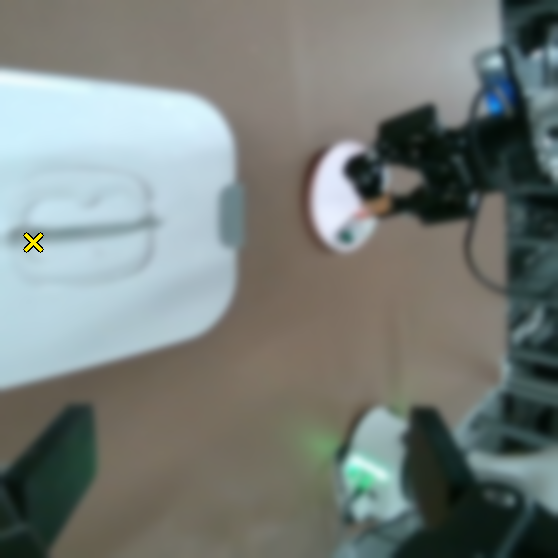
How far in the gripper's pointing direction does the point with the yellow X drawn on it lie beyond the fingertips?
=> 24.8 cm
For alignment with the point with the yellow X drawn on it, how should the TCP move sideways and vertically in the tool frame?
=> 18.4 cm left and 3.4 cm up
